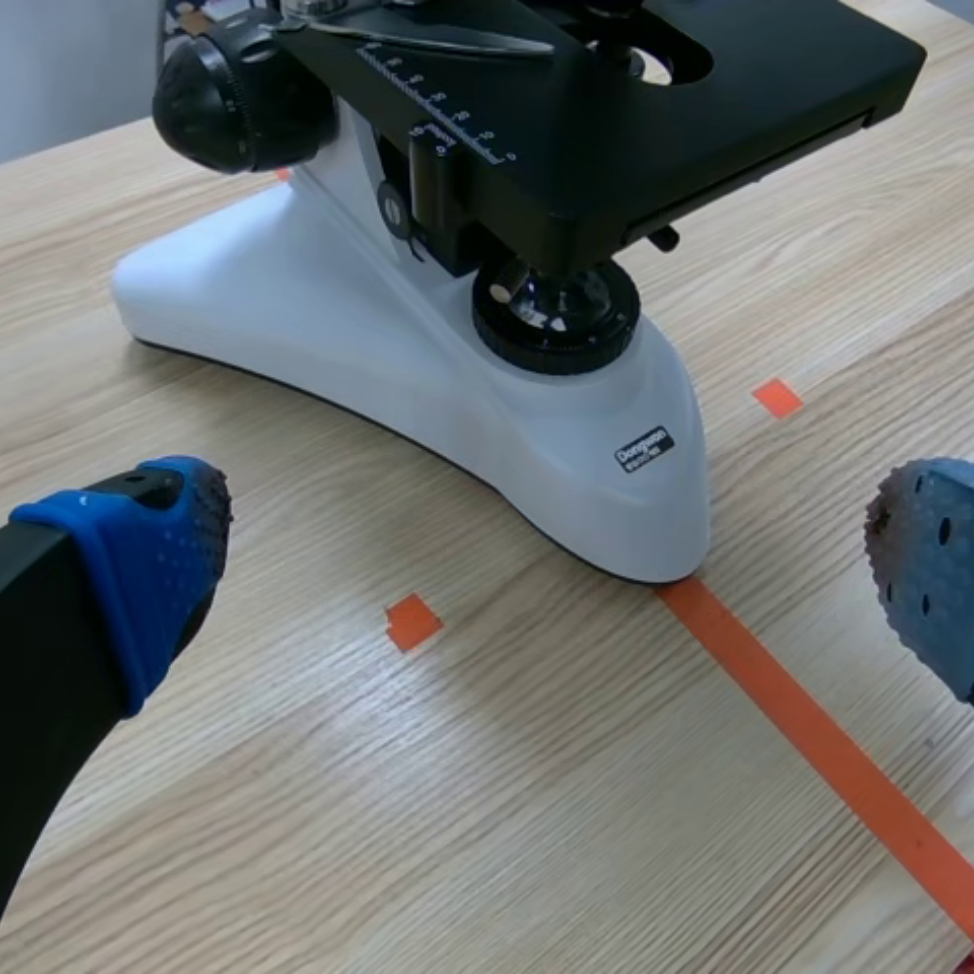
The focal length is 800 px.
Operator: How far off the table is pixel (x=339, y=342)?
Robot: About 1.9 in
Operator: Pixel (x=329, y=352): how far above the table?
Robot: About 1.7 in
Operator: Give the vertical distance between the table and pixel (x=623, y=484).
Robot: About 2.1 in
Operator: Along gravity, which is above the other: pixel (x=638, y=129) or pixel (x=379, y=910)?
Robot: Pixel (x=638, y=129)
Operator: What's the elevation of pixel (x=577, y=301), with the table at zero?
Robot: About 3.5 in
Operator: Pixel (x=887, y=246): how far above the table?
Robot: About 0.0 in
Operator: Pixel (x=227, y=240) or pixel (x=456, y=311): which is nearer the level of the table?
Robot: Pixel (x=227, y=240)
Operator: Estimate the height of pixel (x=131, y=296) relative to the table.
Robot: About 1.3 in
